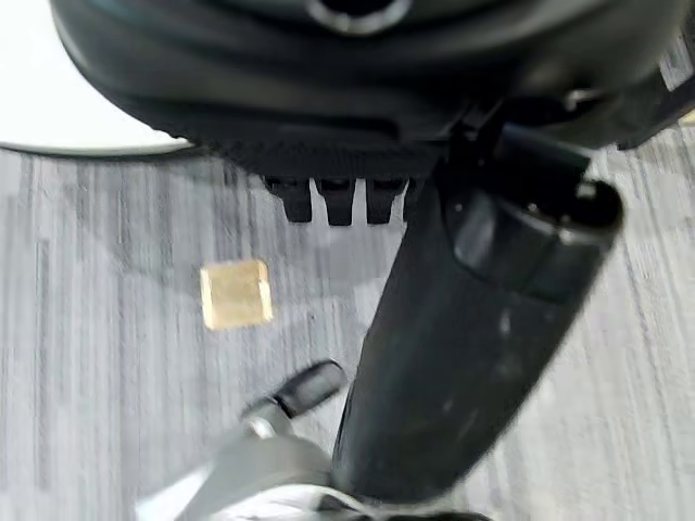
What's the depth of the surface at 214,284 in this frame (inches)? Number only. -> 24.2
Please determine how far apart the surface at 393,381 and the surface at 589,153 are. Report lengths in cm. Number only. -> 5.2
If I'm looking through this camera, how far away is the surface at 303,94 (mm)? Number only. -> 50
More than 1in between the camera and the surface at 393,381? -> Yep.
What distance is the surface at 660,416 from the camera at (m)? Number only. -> 0.614
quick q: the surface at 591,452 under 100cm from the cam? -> Yep.
